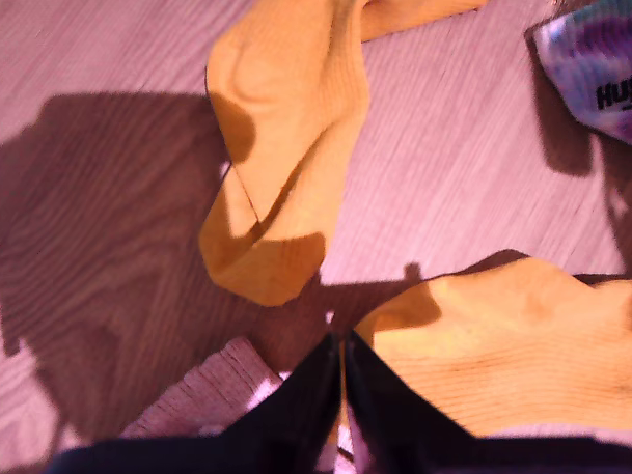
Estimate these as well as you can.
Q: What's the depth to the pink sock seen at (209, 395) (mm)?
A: That's 193 mm.
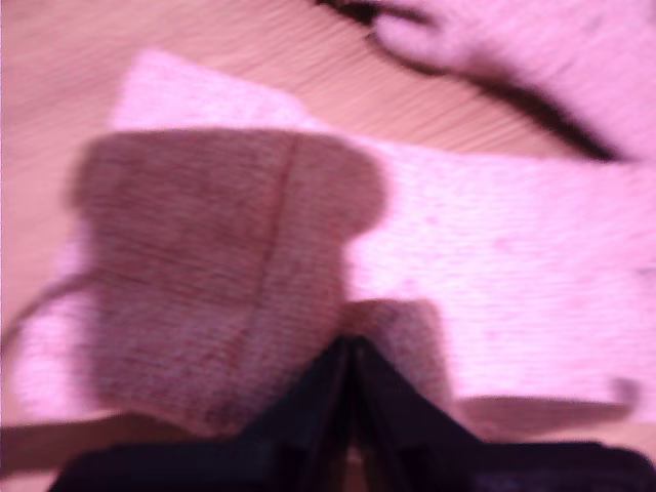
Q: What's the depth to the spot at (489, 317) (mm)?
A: That's 131 mm.
